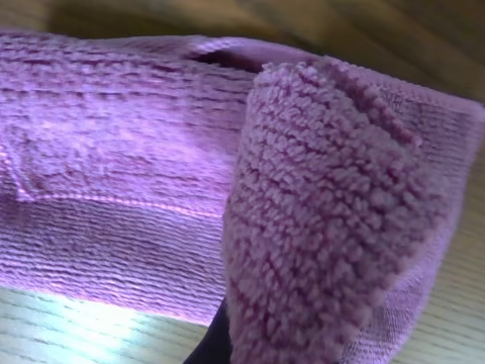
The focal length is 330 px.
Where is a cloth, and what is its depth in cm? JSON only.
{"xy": [151, 127], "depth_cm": 11.1}
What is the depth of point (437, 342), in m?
0.17
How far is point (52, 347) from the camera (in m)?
0.15
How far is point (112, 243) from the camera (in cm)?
12.5
